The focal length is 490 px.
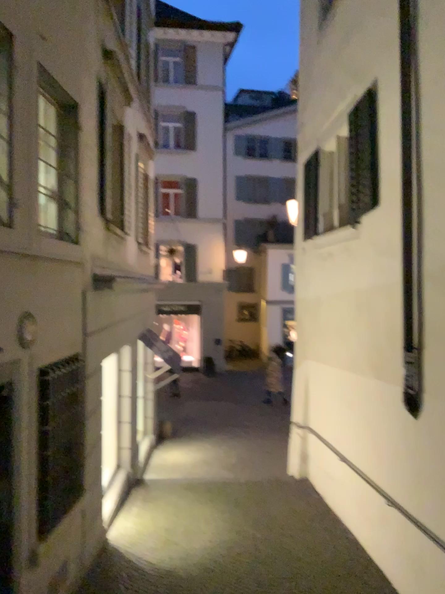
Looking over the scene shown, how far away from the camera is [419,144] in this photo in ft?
14.2

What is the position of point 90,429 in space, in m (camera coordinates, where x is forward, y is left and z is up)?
(4.79, 1.27, -1.34)

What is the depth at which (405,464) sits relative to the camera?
471cm

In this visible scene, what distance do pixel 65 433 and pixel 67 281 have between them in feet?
4.32

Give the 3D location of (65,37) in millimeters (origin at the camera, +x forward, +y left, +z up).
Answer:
(4348, 1378, 2227)

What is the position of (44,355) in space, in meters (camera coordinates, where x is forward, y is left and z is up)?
(3.90, 1.40, -0.51)

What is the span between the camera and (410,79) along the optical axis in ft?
14.5

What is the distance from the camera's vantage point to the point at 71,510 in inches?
172

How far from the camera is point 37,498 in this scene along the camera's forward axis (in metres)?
3.78

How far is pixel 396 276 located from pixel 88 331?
3.08 metres

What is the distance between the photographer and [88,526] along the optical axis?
4805mm

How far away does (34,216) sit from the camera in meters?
3.68

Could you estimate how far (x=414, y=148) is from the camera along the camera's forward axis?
4.39 metres

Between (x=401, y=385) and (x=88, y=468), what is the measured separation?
121 inches

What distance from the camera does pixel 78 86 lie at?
15.5 ft
